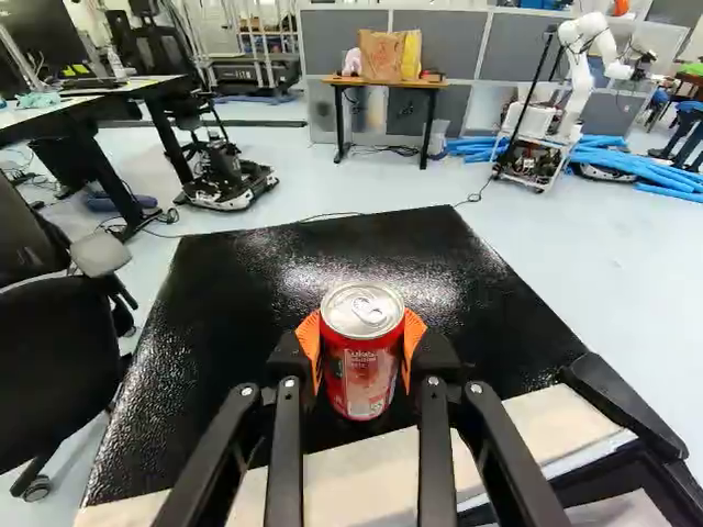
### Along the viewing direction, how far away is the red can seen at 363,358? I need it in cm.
It's about 16.0 cm away.

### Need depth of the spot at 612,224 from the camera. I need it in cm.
About 196.5 cm.

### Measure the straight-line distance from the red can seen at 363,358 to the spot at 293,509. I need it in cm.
The distance is about 8.7 cm.

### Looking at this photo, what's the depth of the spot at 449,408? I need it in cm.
The camera is 11.6 cm from the spot at 449,408.

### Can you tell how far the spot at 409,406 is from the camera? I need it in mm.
It's 232 mm away.

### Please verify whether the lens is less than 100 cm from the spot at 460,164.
no

